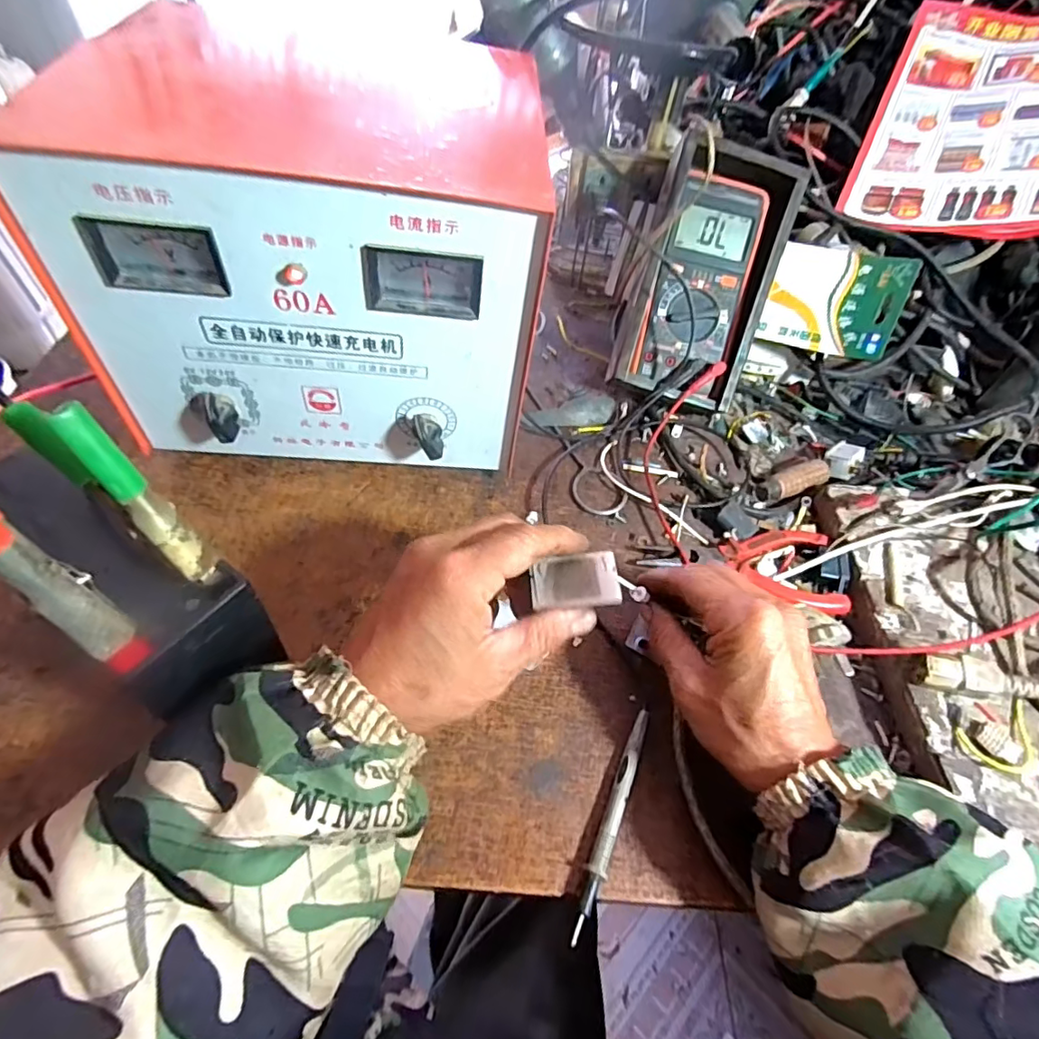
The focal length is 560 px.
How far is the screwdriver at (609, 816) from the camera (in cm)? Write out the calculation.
Edge pixels: (644, 708), (574, 948)
True size across the view ≈ 13.8 cm
Apparent size = √((644 - 574)² + (948 - 708)²) = 250 px
Distance from the camera = focal length · true size / apparent size = 560 · 13.8 / 250 = 30.9 cm
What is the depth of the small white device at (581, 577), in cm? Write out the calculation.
Edge pixels: (530, 589), (620, 577)
True size across the view ≈ 4.8 cm
Apparent size = √((620 - 530)² + (589 - 577)²) = 91 px
Distance from the camera = focal length · true size / apparent size = 560 · 4.8 / 91 = 29.5 cm
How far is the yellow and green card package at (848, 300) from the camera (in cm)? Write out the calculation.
Edge pixels: (768, 291), (901, 312)
True size across the view ≈ 11.6 cm
Apparent size = √((901 - 768)² + (312 - 291)²) = 135 px
Distance from the camera = focal length · true size / apparent size = 560 · 11.6 / 135 = 48.1 cm
